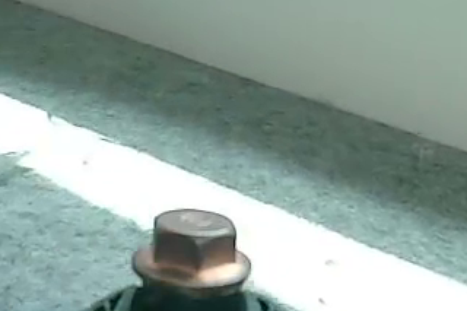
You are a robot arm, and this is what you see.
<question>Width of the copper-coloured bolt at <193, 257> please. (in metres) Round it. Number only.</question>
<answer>0.02</answer>
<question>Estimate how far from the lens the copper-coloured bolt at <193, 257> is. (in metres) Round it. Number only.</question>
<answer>0.11</answer>
